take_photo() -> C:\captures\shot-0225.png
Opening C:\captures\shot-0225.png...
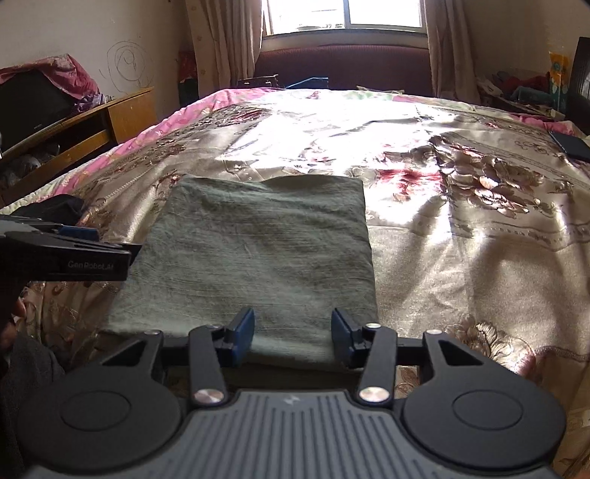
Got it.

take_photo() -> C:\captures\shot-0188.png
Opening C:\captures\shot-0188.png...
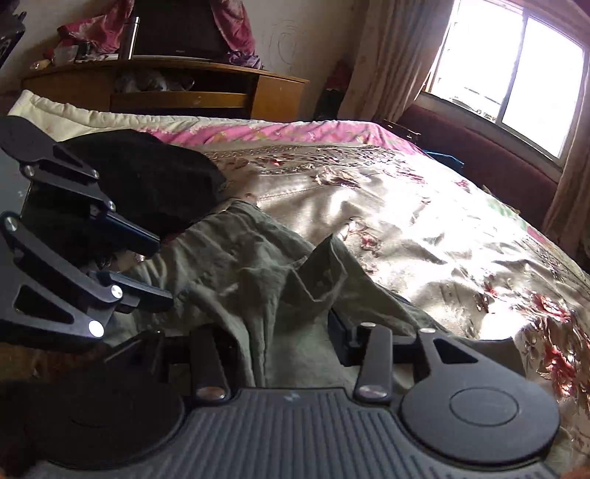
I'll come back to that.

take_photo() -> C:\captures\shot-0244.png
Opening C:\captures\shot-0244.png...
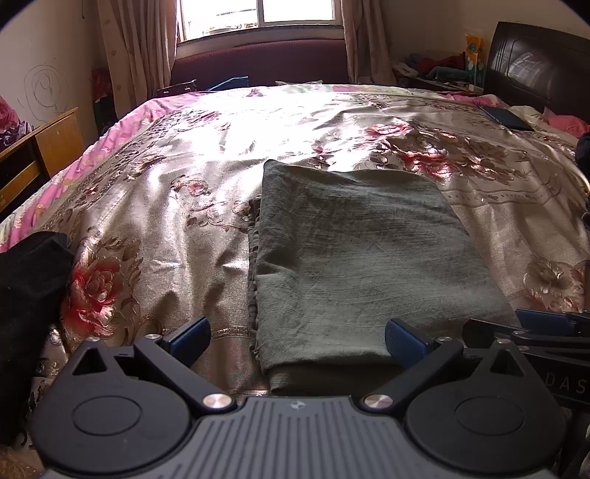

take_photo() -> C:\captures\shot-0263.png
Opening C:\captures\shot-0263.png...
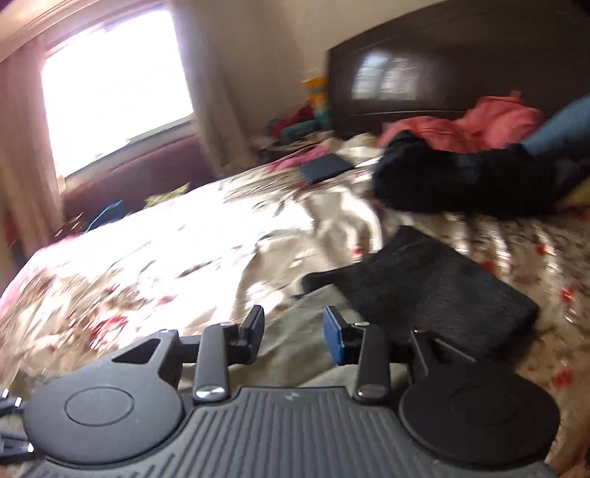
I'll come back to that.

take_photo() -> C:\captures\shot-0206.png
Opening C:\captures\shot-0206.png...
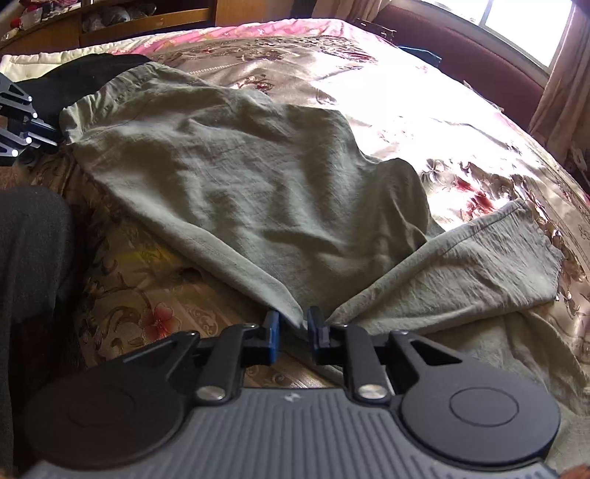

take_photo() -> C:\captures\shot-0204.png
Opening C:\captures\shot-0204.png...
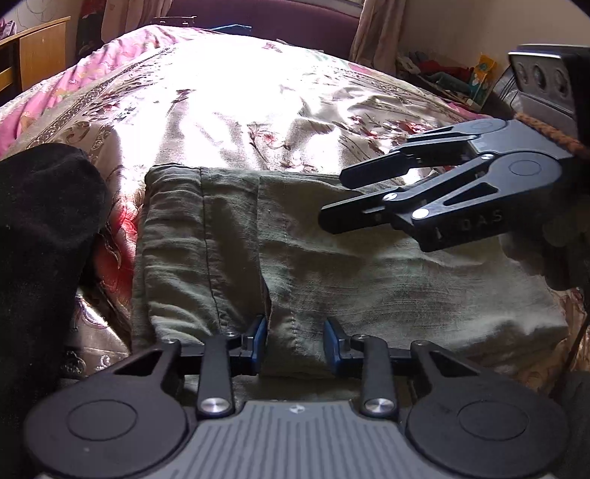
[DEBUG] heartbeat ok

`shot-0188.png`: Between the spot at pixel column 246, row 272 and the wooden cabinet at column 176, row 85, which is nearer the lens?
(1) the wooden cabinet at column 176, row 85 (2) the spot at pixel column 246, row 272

2

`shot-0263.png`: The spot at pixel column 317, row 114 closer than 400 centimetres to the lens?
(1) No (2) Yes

2

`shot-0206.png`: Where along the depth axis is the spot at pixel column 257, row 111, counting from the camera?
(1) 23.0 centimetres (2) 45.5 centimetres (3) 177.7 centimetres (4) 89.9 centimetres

1

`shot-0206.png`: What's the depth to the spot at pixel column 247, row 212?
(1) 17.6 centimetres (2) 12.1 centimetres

1

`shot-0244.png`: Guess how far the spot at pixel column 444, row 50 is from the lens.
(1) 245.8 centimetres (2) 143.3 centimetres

2

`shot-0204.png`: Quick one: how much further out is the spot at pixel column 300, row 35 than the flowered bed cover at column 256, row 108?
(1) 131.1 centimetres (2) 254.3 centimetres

1

